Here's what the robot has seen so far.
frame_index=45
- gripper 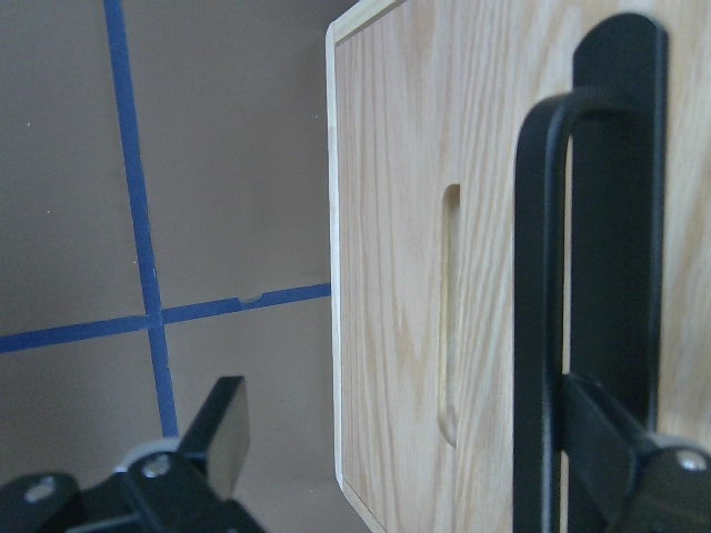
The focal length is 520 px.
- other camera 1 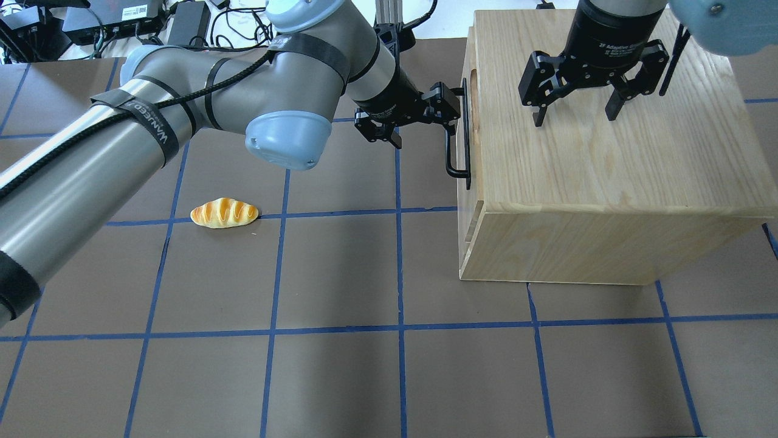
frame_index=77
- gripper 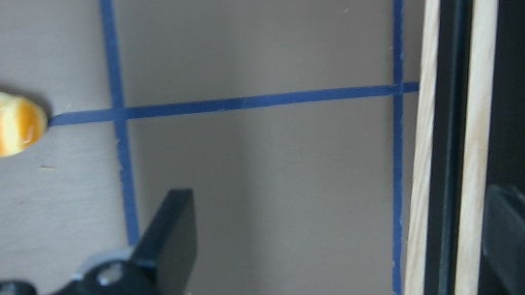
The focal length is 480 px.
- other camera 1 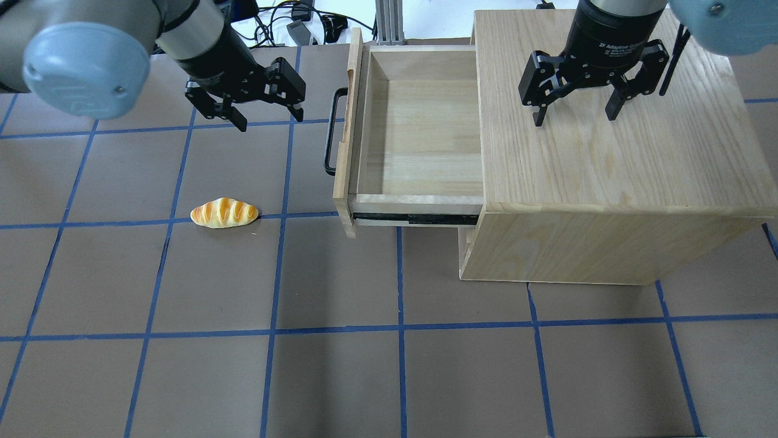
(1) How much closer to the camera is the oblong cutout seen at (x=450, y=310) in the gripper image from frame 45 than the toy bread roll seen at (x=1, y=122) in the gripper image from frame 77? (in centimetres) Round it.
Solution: 9 cm
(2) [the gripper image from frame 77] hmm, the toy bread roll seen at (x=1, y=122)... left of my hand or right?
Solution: left
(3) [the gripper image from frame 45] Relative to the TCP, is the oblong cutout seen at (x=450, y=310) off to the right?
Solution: yes
